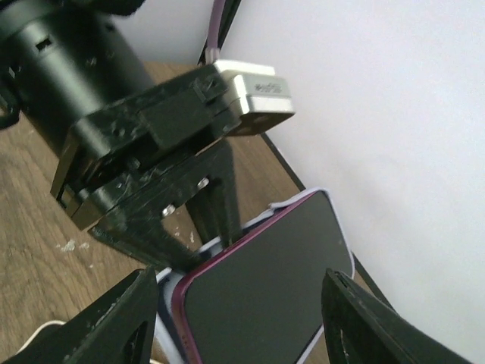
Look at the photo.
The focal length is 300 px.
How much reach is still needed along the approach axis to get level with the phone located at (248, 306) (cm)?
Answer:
The forward offset of the phone located at (248, 306) from the gripper's fingertips along the tool axis is 2.3 cm.
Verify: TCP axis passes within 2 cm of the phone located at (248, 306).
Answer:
No
